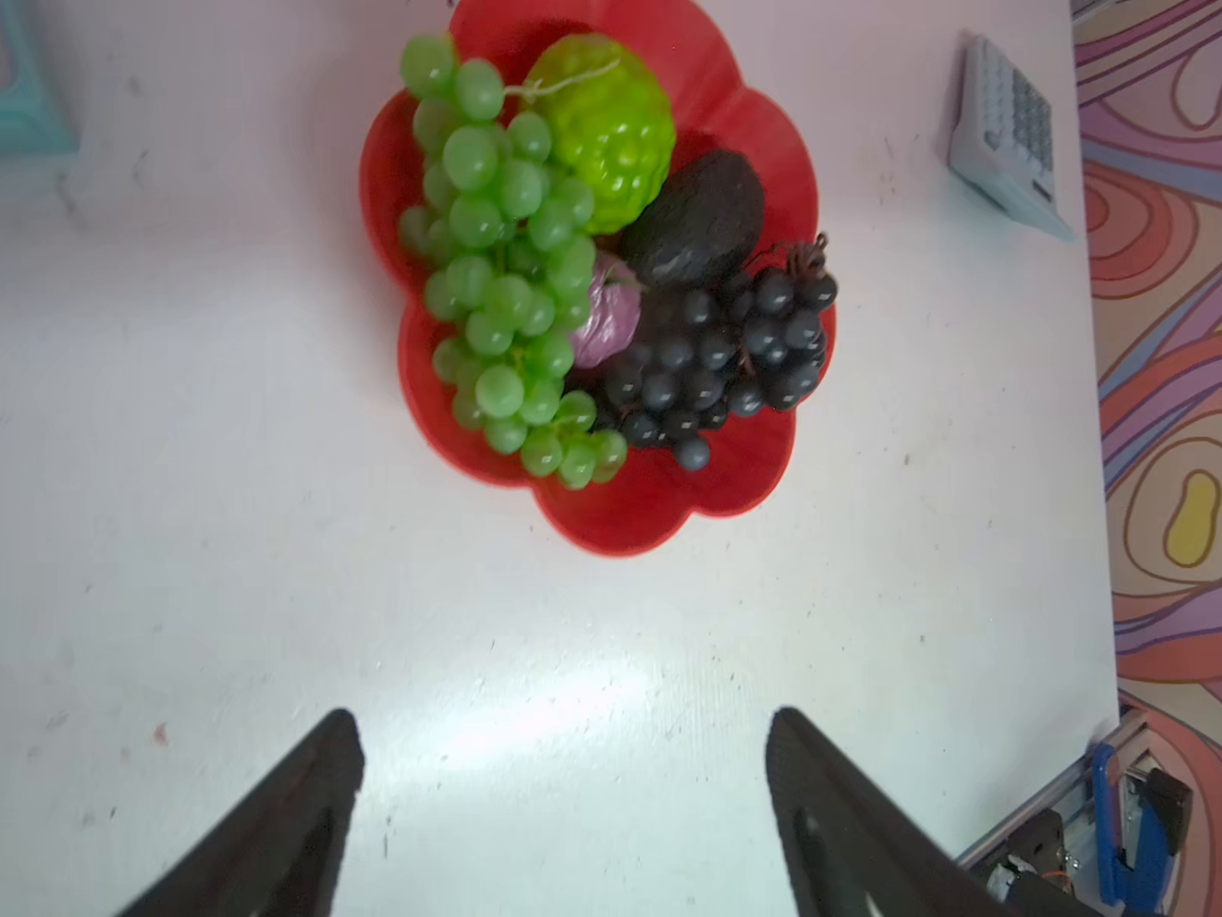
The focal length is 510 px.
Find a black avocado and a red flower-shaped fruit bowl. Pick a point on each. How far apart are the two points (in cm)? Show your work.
Black avocado: at (689, 240), depth: about 25.6 cm
Red flower-shaped fruit bowl: at (617, 517), depth: about 25.0 cm
Offset in the image plane: about 13.4 cm
Depth offset = 25.6 - 25.0 = 0.6 cm
Straight-line distance = sqrt(offset in the image plane^2 + depth offset^2) = sqrt(13.4^2 + 0.6^2) = 13.4 cm
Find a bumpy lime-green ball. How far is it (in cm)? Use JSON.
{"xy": [607, 116], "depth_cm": 21.2}
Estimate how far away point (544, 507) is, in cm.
22.8
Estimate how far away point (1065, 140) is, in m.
0.49
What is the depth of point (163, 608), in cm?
21.0
